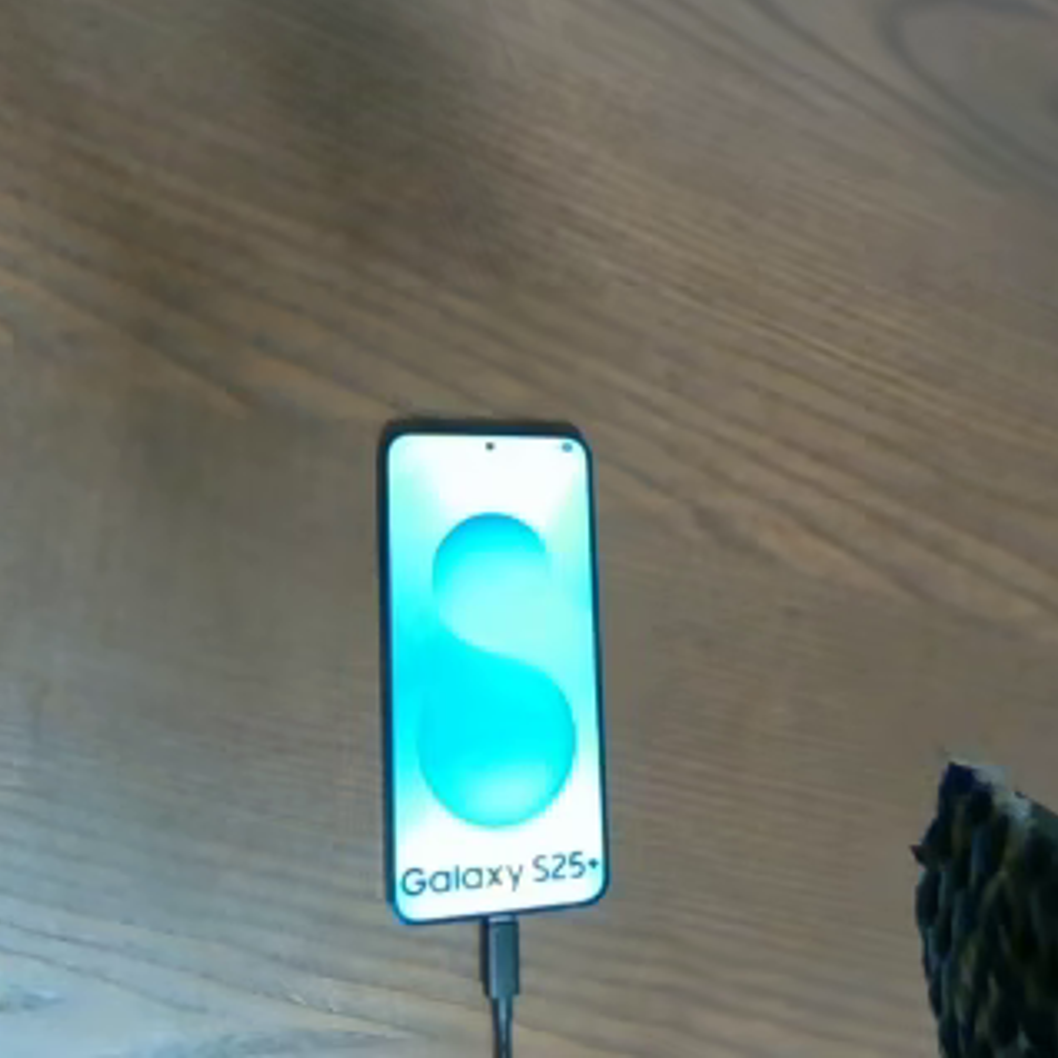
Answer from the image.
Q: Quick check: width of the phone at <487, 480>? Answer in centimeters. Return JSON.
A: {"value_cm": 7.3}
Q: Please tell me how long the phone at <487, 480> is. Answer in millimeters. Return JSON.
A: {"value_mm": 160}
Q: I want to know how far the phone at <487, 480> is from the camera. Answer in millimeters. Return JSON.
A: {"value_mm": 365}
